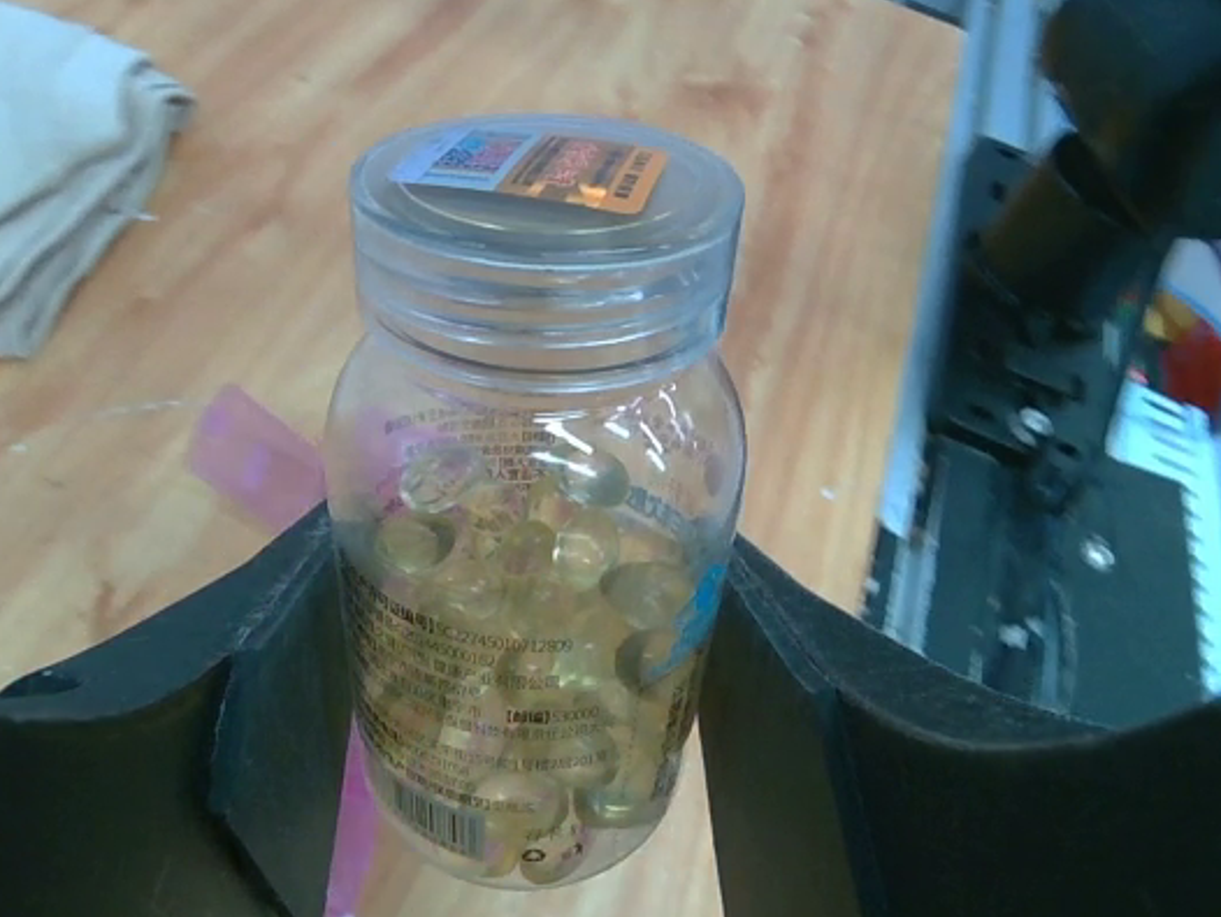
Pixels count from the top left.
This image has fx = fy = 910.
Question: What's the grasp width for the pill bottle located at (535, 451)?
Answer: about 47 mm

Question: Longest visible extent of the pill bottle located at (535, 451)?
Answer: about 91 mm

Question: The pill bottle located at (535, 451) is how far from the camera?
Answer: about 88 mm

